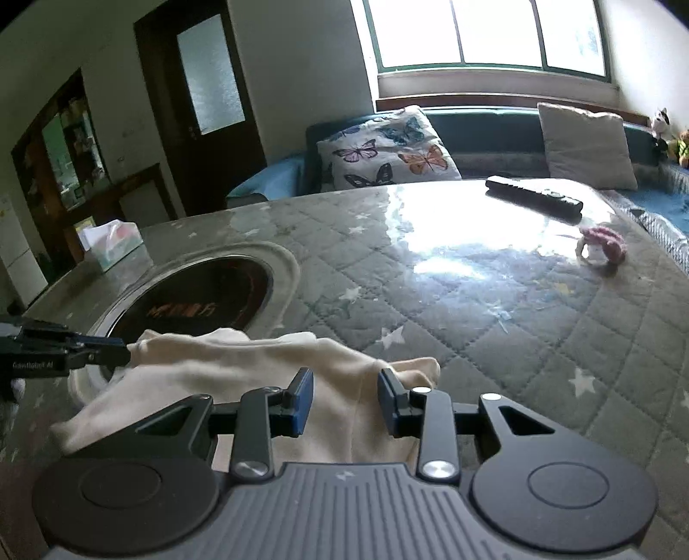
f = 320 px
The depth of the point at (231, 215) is 0.59 metres.
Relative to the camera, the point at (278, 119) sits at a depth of 1.79 metres.
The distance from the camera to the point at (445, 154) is 1.41 metres.
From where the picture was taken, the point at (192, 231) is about 0.56 metres away.
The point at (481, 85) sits 1.83 metres from the camera.
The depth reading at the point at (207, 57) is 1.84 metres.
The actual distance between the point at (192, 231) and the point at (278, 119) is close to 1.61 metres.
